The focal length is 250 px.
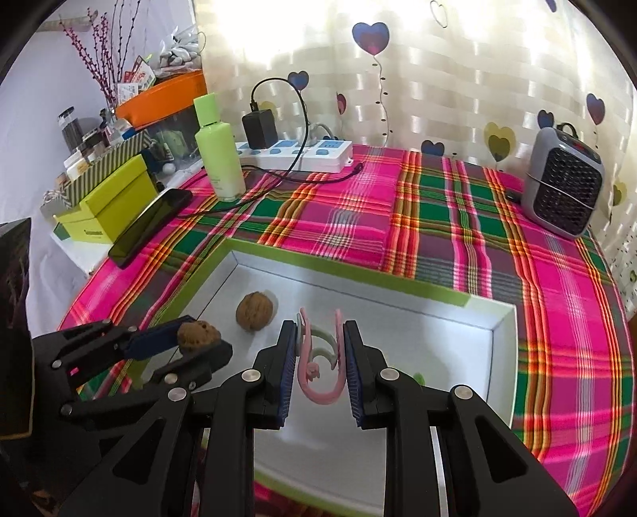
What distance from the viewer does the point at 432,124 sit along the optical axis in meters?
0.341

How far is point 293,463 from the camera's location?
0.114 m

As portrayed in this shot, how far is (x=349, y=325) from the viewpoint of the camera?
11.1cm

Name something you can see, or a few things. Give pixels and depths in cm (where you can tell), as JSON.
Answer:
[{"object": "loose walnut", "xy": [255, 311], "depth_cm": 16.9}, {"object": "pink hook-shaped clip", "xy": [319, 372]}]

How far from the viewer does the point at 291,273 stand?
0.203 m

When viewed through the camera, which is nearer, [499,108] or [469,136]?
[499,108]

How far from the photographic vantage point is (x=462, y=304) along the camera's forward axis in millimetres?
146

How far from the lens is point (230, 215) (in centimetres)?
29.5

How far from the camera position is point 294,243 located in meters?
0.241

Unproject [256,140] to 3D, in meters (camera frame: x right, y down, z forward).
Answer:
(-0.101, -0.213, 0.364)

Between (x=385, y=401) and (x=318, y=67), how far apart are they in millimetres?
507

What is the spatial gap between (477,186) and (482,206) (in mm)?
55

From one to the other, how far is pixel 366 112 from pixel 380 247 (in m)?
0.304

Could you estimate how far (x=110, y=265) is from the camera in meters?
0.271

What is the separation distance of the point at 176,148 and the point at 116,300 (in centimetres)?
37.6

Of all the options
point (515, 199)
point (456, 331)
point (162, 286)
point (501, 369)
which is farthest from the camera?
point (515, 199)

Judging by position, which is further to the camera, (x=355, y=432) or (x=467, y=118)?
(x=467, y=118)

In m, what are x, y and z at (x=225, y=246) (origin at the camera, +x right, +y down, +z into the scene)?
(-0.082, -0.018, 0.208)
